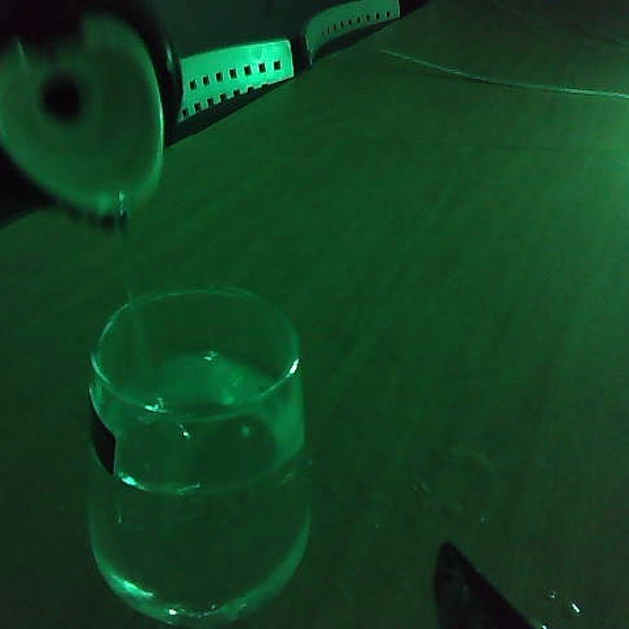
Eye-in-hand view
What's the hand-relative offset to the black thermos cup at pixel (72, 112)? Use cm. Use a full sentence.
I can touch the black thermos cup at pixel (72, 112) with my fingertips by moving 4.0 cm to the left, 4.5 cm up and 9.4 cm forward.
